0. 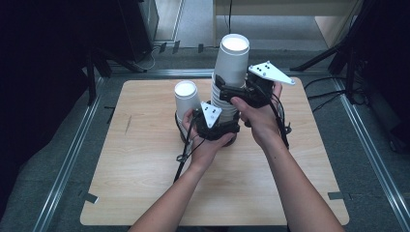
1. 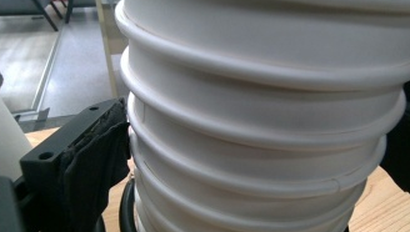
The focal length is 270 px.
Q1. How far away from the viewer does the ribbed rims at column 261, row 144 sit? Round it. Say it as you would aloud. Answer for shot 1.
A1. five centimetres

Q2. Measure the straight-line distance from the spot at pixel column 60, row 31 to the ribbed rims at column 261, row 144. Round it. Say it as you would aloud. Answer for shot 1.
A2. three hundred thirty-two centimetres

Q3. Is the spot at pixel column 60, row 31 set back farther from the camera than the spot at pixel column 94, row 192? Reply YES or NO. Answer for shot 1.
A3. YES

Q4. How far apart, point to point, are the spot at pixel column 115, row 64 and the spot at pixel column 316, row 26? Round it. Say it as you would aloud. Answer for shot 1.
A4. one hundred sixty-seven centimetres

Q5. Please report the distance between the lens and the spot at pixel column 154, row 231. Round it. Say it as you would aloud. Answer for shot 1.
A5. eight centimetres

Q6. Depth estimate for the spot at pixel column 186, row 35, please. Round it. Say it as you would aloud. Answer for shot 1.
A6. five centimetres

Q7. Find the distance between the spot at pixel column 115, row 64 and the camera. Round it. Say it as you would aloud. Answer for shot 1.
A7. one hundred sixty centimetres

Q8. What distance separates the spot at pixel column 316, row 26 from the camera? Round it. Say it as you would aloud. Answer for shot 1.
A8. four centimetres

